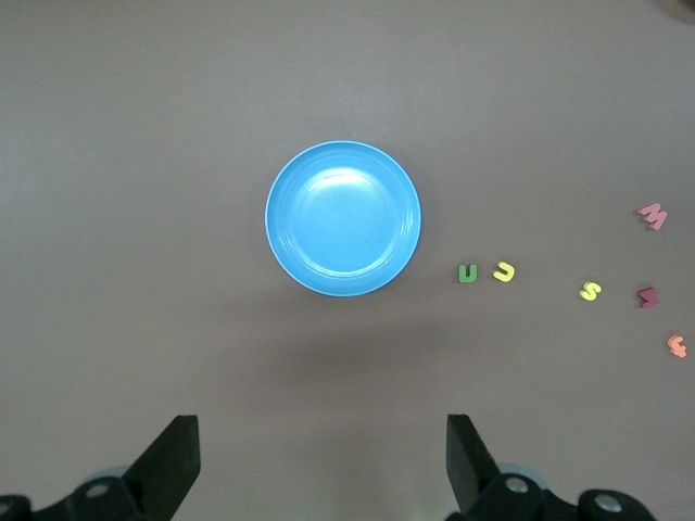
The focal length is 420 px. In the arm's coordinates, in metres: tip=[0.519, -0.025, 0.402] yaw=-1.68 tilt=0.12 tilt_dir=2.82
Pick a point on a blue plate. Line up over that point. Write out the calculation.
Blue plate: pixel (343, 205)
Where the gripper would land: (350, 249)
Gap right in the image: about -0.008 m
Gap up in the image: about 0.057 m
Image right, in the arm's axes = (cos(yaw), sin(yaw)) = (cos(-1.68), sin(-1.68)) = (-0.109, -0.994)
Image up, in the arm's axes = (-sin(yaw), cos(yaw)) = (0.994, -0.109)
Move = gap right * image right + gap up * image up = -0.008 * (-0.109, -0.994) + 0.057 * (0.994, -0.109) = (0.058, 0.002) m
New position = tip + move = (0.519, -0.025) + (0.058, 0.002) = (0.577, -0.023) m
Distance to move = sqrt(0.058^2 + 0.002^2) = 0.058 m
Lined up already (within 0.02 m)? 0.058 >= 0.02, so no
